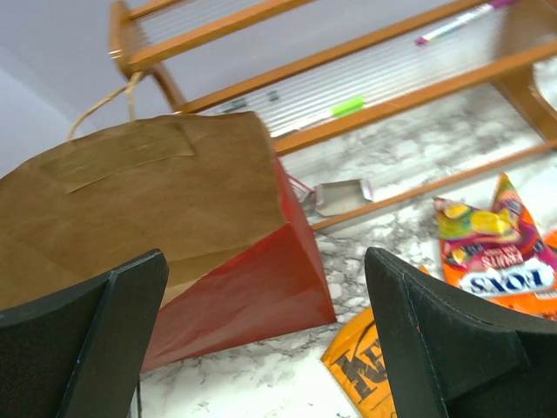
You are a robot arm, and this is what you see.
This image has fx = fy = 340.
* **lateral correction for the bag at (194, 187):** Left
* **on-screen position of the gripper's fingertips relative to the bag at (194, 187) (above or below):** Below
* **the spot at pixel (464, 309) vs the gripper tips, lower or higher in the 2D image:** Lower
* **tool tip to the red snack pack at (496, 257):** 0.354 m
